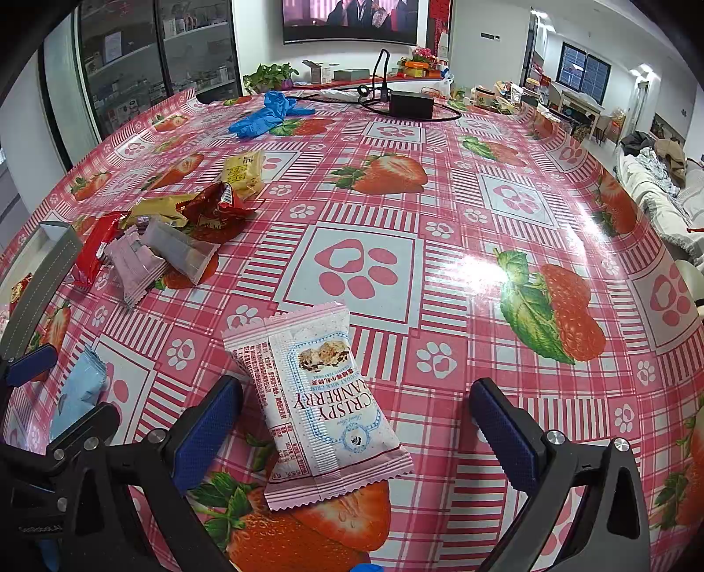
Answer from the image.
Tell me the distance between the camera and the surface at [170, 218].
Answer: Somewhere near 17.4 centimetres.
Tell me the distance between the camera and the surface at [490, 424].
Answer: Somewhere near 8.5 centimetres.
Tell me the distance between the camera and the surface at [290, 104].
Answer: Somewhere near 35.9 centimetres.
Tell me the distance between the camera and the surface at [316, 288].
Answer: Somewhere near 14.3 centimetres.
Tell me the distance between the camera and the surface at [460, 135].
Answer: Somewhere near 29.5 centimetres.
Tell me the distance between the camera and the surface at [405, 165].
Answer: Somewhere near 22.8 centimetres.
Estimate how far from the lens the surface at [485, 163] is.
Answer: 24.2 centimetres.
